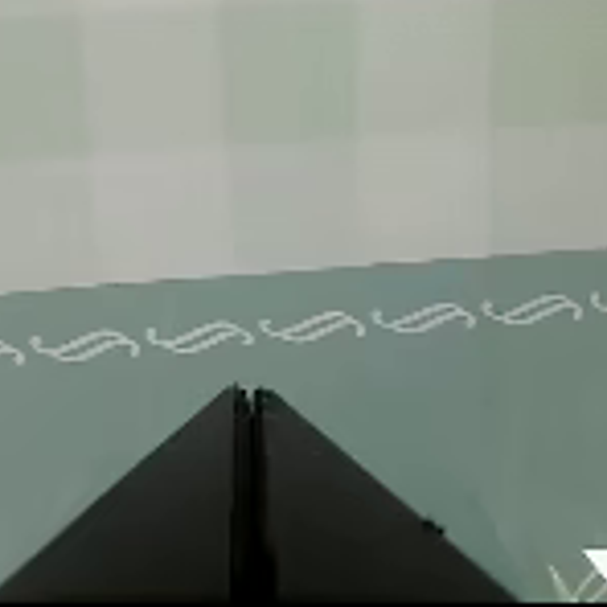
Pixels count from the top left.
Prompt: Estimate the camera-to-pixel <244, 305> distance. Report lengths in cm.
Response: Around 30.1 centimetres.

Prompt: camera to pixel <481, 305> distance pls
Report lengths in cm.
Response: Its depth is about 31.0 centimetres.

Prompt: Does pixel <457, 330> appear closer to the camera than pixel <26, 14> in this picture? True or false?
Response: False

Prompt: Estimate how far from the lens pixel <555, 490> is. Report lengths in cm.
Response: Pixel <555, 490> sits about 33.1 centimetres away.

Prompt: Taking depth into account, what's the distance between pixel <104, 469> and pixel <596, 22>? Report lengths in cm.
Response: approx 20.2 centimetres

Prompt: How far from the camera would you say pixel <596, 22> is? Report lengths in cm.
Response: About 28.9 centimetres from the camera.

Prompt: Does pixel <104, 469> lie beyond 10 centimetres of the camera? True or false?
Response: True

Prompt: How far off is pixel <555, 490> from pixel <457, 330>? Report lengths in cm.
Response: Around 6.7 centimetres, point to point.

